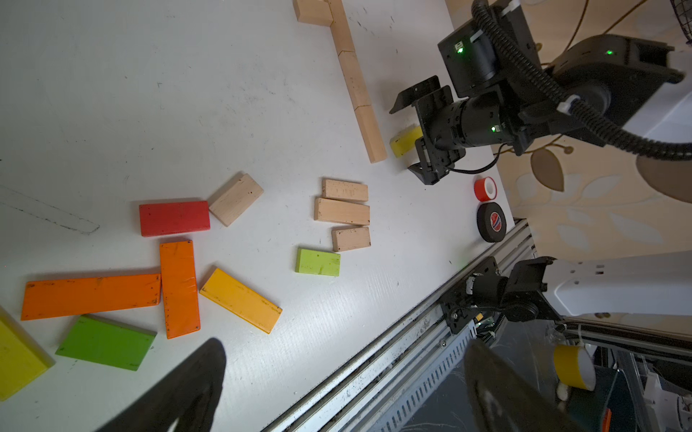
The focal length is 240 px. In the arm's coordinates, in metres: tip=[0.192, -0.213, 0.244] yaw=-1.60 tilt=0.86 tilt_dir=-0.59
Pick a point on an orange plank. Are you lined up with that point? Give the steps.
Orange plank: pixel (66, 297)
Where the gripper would land if lowered vertically: (245, 302)
Offset right in the image ≈ -0.143 m
Offset up in the image ≈ 0.012 m
Image right, in the arm's axes = (cos(yaw), sin(yaw)) = (cos(-1.60), sin(-1.60)) = (-0.029, -1.000)
Image up, in the arm's axes = (-sin(yaw), cos(yaw)) = (1.000, -0.029)
Move = offset right × image right + offset up × image up = -0.143 × (-0.029, -1.000) + 0.012 × (1.000, -0.029) = (0.016, 0.143) m
Goal = tip + move = (0.192, -0.213) + (0.016, 0.143) = (0.208, -0.070) m
Distance to move = √(0.016² + 0.143²) = 0.144 m
Lined up (within 0.02 m)? 0.144 ≥ 0.02, so no
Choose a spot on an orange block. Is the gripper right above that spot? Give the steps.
Orange block: pixel (178, 281)
Where the gripper would land if lowered vertically: (245, 302)
Offset right in the image ≈ -0.065 m
Offset up in the image ≈ 0.023 m
Image right, in the arm's axes = (cos(yaw), sin(yaw)) = (cos(-1.60), sin(-1.60)) = (-0.029, -1.000)
Image up, in the arm's axes = (-sin(yaw), cos(yaw)) = (1.000, -0.029)
Move = offset right × image right + offset up × image up = -0.065 × (-0.029, -1.000) + 0.023 × (1.000, -0.029) = (0.025, 0.064) m
Goal = tip + move = (0.192, -0.213) + (0.025, 0.064) = (0.217, -0.149) m
Distance to move = √(0.025² + 0.064²) = 0.069 m
Lined up (within 0.02 m)? 0.069 ≥ 0.02, so no
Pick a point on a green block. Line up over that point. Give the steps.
Green block: pixel (102, 341)
Where the gripper would land if lowered vertically: (245, 302)
Offset right in the image ≈ -0.115 m
Offset up in the image ≈ -0.024 m
Image right, in the arm's axes = (cos(yaw), sin(yaw)) = (cos(-1.60), sin(-1.60)) = (-0.029, -1.000)
Image up, in the arm's axes = (-sin(yaw), cos(yaw)) = (1.000, -0.029)
Move = offset right × image right + offset up × image up = -0.115 × (-0.029, -1.000) + (-0.024) × (1.000, -0.029) = (-0.021, 0.116) m
Goal = tip + move = (0.192, -0.213) + (-0.021, 0.116) = (0.171, -0.097) m
Distance to move = √((-0.021)² + 0.116²) = 0.118 m
Lined up before moving (within 0.02 m)? 0.118 ≥ 0.02, so no
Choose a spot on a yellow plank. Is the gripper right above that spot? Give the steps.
Yellow plank: pixel (222, 288)
Where the gripper would land if lowered vertically: (245, 302)
Offset right in the image ≈ -0.024 m
Offset up in the image ≈ 0.015 m
Image right, in the arm's axes = (cos(yaw), sin(yaw)) = (cos(-1.60), sin(-1.60)) = (-0.029, -1.000)
Image up, in the arm's axes = (-sin(yaw), cos(yaw)) = (1.000, -0.029)
Move = offset right × image right + offset up × image up = -0.024 × (-0.029, -1.000) + 0.015 × (1.000, -0.029) = (0.016, 0.024) m
Goal = tip + move = (0.192, -0.213) + (0.016, 0.024) = (0.208, -0.189) m
Distance to move = √(0.016² + 0.024²) = 0.029 m
Lined up (within 0.02 m)? 0.029 ≥ 0.02, so no
